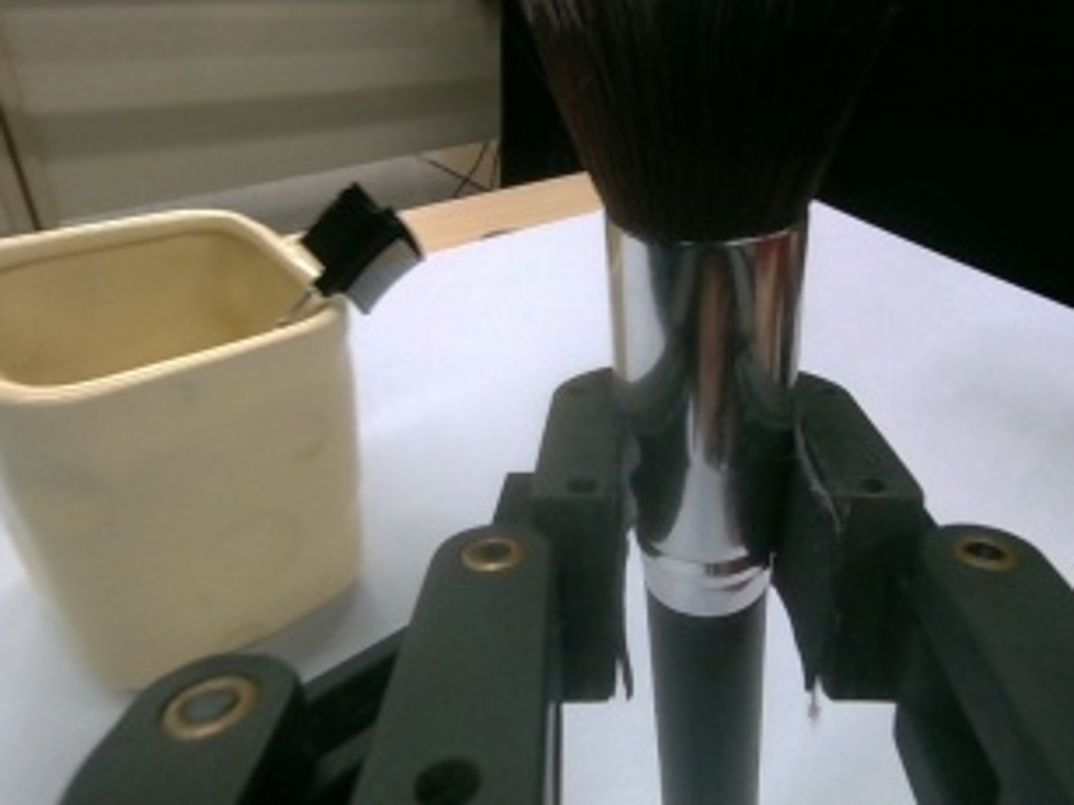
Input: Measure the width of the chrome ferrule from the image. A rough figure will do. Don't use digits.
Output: Two centimetres
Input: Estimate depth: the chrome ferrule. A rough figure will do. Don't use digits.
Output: Seven centimetres
